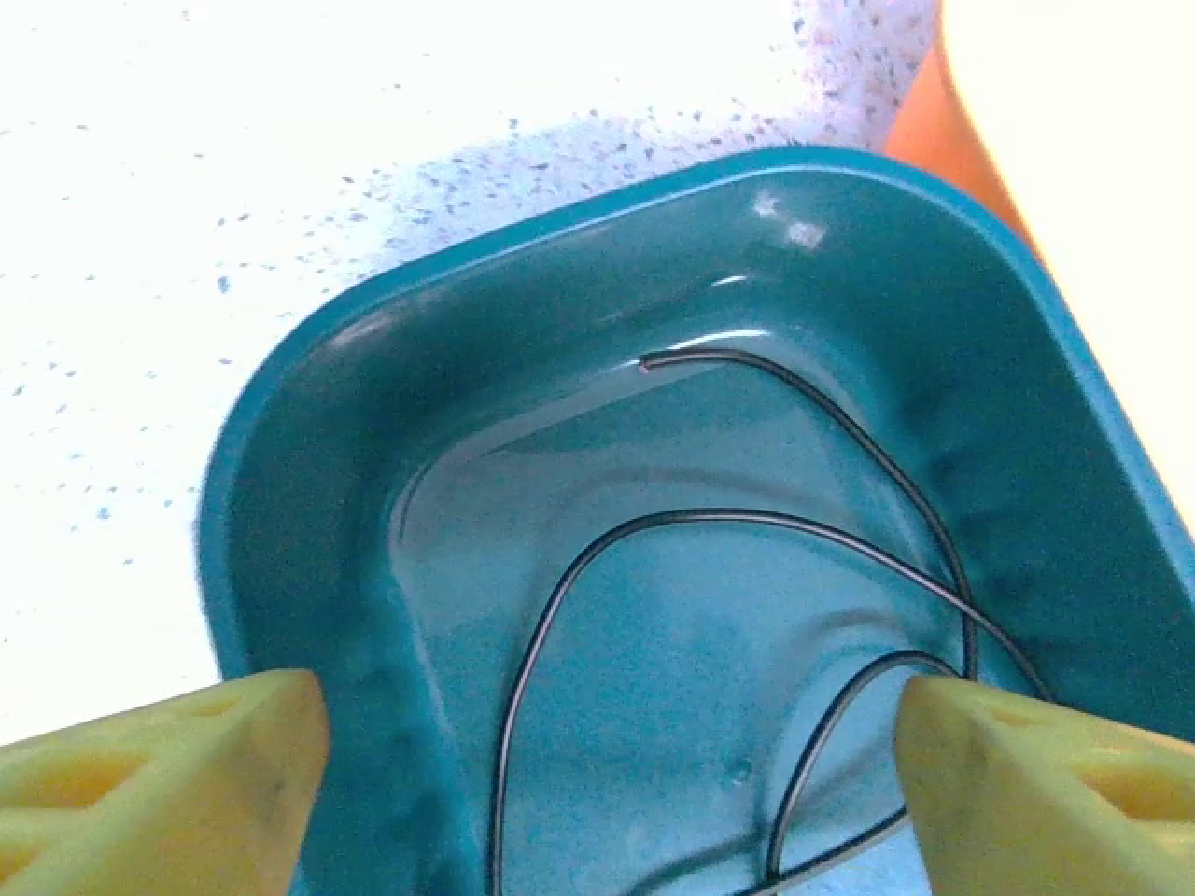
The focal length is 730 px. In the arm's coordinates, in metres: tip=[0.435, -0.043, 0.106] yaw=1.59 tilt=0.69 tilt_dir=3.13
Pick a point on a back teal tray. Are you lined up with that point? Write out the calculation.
Back teal tray: pixel (458, 420)
Where the gripper would land if it went straight down: (599, 661)
Error right in the image ≈ -0.036 m
Error up in the image ≈ 0.060 m
Image right, in the arm's axes = (cos(yaw), sin(yaw)) = (cos(1.59), sin(1.59)) = (-0.019, 1.000)
Image up, in the arm's axes = (-sin(yaw), cos(yaw)) = (-1.000, -0.019)
Move = error right * image right + error up * image up = -0.036 * (-0.019, 1.000) + 0.060 * (-1.000, -0.019) = (-0.059, -0.037) m
Goal = tip + move = (0.435, -0.043) + (-0.059, -0.037) = (0.376, -0.080) m
Distance to move = sqrt((-0.059)^2 + (-0.037)^2) = 0.070 m
Lined up (within 0.02 m)? 0.070 >= 0.02, so no
